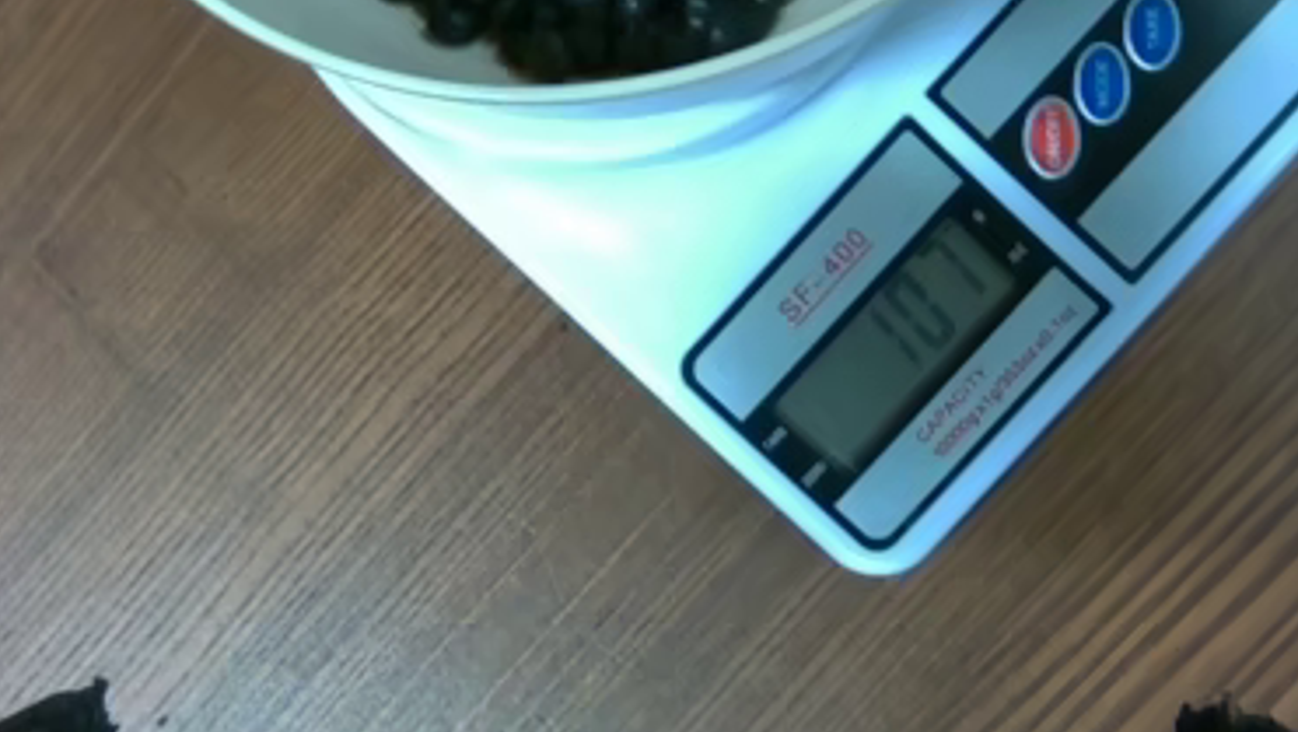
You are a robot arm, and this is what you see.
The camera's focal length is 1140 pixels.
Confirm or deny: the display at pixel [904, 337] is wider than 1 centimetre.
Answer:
Yes
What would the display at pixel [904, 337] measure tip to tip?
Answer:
5.1 centimetres
